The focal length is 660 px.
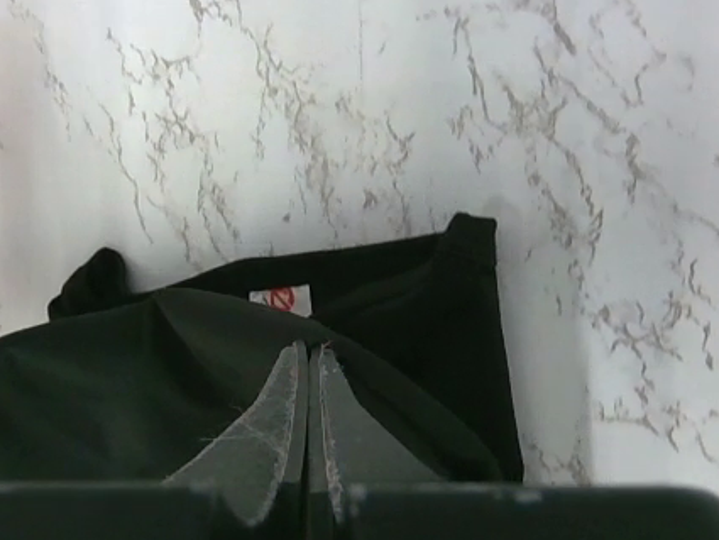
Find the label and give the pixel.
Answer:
(281, 300)

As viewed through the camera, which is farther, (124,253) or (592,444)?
(124,253)

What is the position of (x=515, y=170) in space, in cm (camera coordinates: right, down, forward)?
(4.9, -3.1, 21.2)

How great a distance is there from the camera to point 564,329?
0.690ft

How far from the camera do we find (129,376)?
9.48 inches

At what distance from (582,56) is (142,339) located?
175 mm

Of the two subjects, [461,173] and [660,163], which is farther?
[461,173]

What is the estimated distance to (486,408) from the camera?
0.22 meters

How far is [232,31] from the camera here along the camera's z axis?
25.9cm

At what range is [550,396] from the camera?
215 millimetres

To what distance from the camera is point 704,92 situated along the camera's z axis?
0.18m

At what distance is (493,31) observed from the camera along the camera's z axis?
210 millimetres

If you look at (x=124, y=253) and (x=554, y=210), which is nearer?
(x=554, y=210)

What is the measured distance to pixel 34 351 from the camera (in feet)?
0.80

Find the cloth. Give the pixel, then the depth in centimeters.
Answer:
(119, 373), 24.2 centimeters

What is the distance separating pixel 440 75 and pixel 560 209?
0.06 meters

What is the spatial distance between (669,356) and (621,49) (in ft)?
0.29

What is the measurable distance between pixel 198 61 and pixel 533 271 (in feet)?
0.52

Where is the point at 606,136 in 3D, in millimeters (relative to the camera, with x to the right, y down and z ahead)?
(72, -39, 198)
